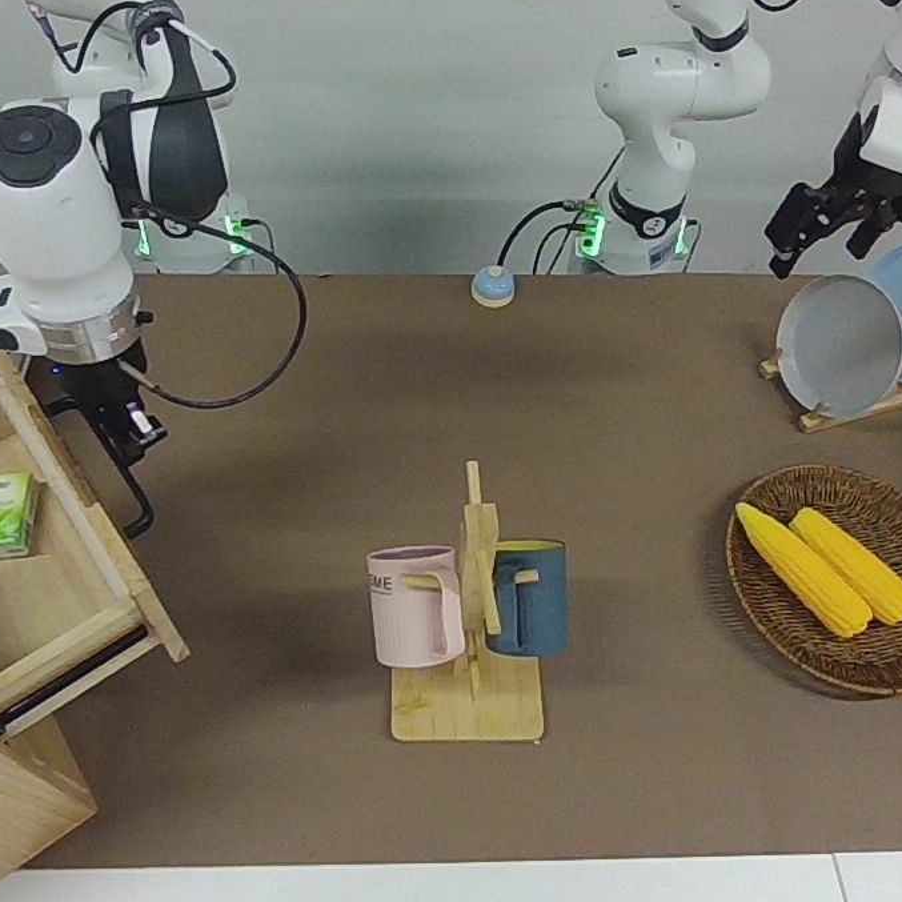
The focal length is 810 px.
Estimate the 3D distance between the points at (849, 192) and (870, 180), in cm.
2.5
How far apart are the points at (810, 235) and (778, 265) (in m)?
0.04
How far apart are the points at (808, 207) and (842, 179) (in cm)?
3.5
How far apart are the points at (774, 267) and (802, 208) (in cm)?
8.0
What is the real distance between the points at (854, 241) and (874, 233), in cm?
2.6
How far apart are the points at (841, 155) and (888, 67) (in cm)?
8.4
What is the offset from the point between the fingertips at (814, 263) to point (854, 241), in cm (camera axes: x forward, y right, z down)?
0.1, 4.0, -2.1
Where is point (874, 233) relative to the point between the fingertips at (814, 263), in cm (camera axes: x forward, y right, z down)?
-2.4, 4.6, -2.3
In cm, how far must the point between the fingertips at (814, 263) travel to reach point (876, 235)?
5.7
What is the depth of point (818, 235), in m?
0.73
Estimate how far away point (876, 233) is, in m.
0.78
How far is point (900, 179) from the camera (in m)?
0.67
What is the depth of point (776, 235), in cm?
74.2
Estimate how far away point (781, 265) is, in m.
0.77
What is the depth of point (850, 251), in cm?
81.1
